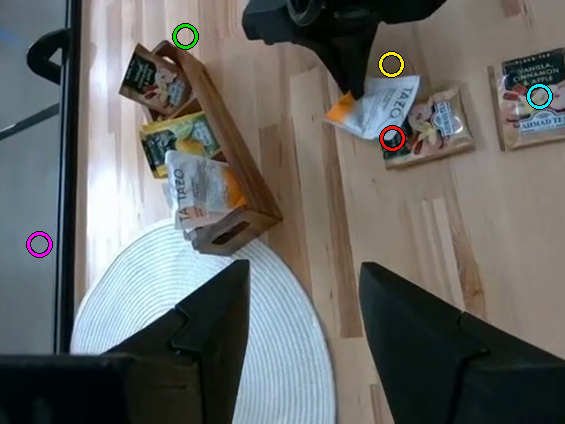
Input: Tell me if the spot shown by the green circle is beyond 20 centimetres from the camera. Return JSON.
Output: {"estimate": true}
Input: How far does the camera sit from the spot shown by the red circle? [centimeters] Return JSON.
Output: {"estimate_cm": 35.5}
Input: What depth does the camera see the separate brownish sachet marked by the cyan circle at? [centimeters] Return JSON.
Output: {"estimate_cm": 30.7}
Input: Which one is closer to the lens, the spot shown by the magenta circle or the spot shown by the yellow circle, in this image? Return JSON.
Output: {"estimate": "spot shown by the yellow circle"}
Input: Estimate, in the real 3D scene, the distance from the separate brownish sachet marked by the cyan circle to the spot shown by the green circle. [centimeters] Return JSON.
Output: {"estimate_cm": 42.4}
